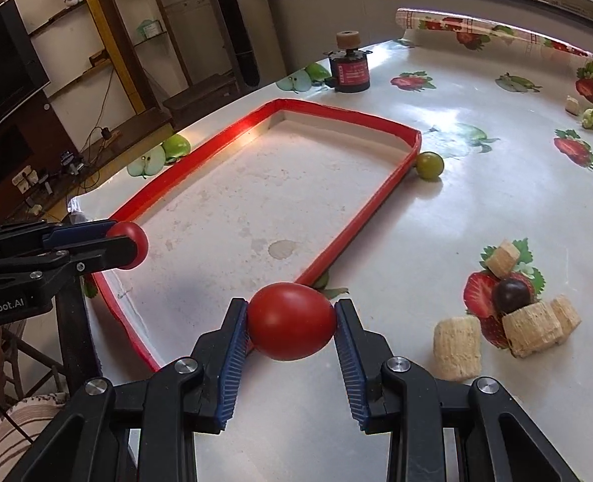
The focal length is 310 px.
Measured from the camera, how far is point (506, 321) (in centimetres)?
15.2

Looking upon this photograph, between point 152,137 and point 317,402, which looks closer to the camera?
point 317,402

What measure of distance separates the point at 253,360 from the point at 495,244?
0.650ft

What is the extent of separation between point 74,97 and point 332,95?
194.7 centimetres

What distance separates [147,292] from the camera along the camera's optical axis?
9.45 inches

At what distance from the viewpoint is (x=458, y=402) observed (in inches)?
2.66

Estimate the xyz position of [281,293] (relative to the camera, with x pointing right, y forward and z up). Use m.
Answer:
(-0.005, 0.113, -0.020)

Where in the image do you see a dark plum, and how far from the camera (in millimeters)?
(512, 293), 157 millimeters

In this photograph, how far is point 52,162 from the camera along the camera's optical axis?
4.992ft

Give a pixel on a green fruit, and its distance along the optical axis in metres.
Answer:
(430, 165), 0.253 metres

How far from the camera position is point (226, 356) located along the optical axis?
8.6cm

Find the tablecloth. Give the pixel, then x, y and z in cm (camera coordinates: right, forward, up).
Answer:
(505, 194), at (19.2, 23.2, 4.0)

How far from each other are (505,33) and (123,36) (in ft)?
6.545

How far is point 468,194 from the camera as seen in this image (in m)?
0.242

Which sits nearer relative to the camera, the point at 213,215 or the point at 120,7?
the point at 213,215

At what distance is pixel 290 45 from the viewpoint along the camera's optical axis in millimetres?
1872

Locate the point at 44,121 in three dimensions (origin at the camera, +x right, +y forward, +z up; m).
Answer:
(-1.607, 1.354, 0.744)

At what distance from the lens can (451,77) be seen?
40.2 cm

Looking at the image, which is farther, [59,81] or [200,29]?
[200,29]

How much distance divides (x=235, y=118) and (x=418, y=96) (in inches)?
10.36
